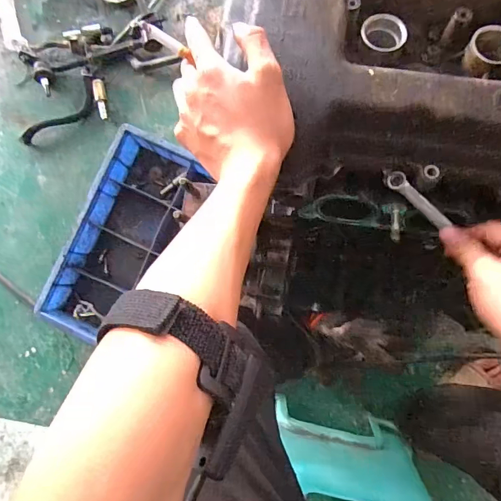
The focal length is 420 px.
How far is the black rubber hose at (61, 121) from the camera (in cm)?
95.7
